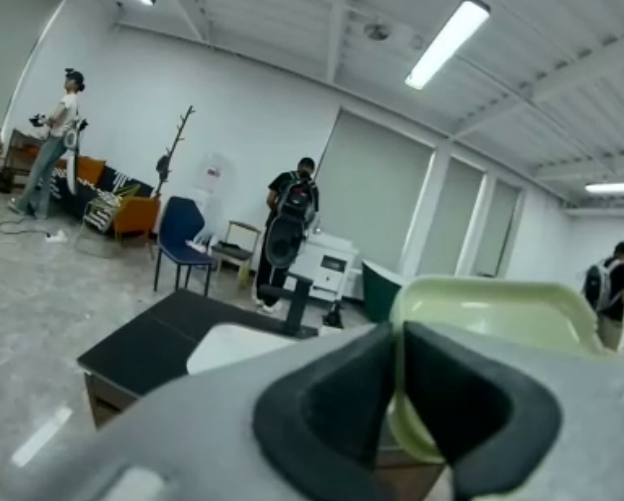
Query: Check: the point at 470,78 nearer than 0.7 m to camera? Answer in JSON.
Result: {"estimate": false}
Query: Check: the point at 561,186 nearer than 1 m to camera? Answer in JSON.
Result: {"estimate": false}
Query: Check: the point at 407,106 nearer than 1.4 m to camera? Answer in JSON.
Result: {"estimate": false}
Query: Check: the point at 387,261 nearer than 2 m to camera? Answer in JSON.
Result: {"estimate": false}
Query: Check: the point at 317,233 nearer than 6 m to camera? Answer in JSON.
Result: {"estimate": true}
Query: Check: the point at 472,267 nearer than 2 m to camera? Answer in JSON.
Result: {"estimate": false}
